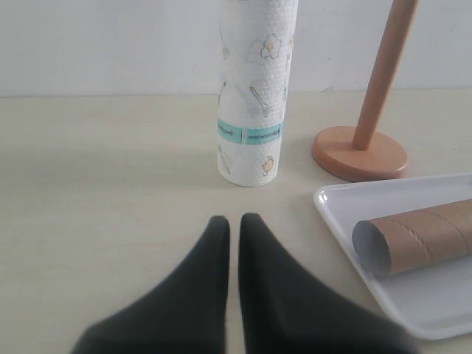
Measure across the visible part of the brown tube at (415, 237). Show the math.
Real size ~ 4.8 cm
Endpoints: (410, 212), (421, 266)
Size in pixels = sqrt((421 - 410)**2 + (266 - 212)**2) = 55 px
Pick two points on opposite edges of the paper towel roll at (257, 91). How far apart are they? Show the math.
Real size ~ 7.3 cm
Endpoints: (220, 87), (286, 95)
Size in pixels = sqrt((286 - 220)**2 + (95 - 87)**2) = 66 px
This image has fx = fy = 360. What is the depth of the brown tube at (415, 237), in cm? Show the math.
Distance from the camera = focal length * real size / size in pixels = 360 * 4.8 / 55 = 31.4 cm
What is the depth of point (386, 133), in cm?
58.9
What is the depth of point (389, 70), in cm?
42.4
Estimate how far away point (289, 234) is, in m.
0.379
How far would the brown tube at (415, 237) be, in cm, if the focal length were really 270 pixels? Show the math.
Distance from the camera = focal length * real size / size in pixels = 270 * 4.8 / 55 = 23.6 cm
